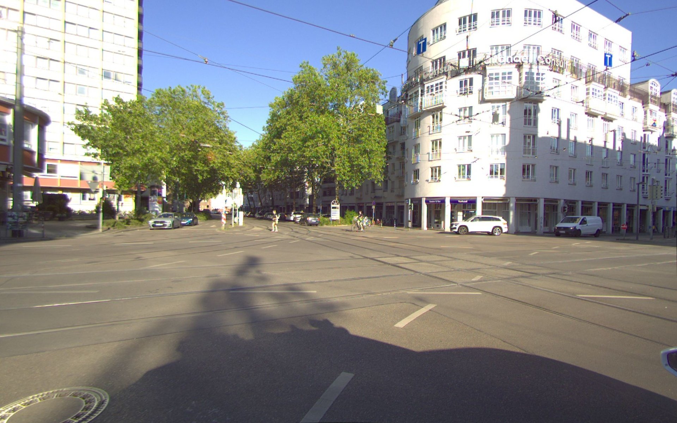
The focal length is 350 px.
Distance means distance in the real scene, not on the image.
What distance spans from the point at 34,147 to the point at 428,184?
34.0 m

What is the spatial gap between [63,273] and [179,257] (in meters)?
2.84

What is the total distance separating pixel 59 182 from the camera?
164 ft

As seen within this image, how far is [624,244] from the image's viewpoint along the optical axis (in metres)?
18.0

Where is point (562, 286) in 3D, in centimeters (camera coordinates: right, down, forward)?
(465, 145, 728)

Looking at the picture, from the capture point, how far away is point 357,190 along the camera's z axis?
63.8 m

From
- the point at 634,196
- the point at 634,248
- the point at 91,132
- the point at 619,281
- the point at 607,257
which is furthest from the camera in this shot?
the point at 634,196

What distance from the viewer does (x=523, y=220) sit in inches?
1486

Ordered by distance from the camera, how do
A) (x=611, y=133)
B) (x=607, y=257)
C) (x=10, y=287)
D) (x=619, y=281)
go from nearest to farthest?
(x=10, y=287) < (x=619, y=281) < (x=607, y=257) < (x=611, y=133)

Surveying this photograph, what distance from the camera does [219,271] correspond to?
318 inches

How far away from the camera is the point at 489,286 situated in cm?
717

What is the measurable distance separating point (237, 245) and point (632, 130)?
50773 millimetres

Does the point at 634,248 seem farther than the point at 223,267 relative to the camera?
Yes

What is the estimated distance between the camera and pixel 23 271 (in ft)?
25.3

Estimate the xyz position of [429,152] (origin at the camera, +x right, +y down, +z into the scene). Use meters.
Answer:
(9.48, -6.35, 37.36)

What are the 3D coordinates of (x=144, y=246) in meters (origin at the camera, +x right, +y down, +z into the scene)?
(-7.31, 1.15, 12.90)

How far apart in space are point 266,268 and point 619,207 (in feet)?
159

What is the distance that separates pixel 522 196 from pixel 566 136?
23.4 feet

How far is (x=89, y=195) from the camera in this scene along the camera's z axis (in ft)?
172

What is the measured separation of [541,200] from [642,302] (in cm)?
3153

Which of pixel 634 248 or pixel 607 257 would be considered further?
pixel 634 248

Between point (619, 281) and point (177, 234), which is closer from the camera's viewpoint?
point (619, 281)

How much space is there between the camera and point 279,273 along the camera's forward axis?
807 cm
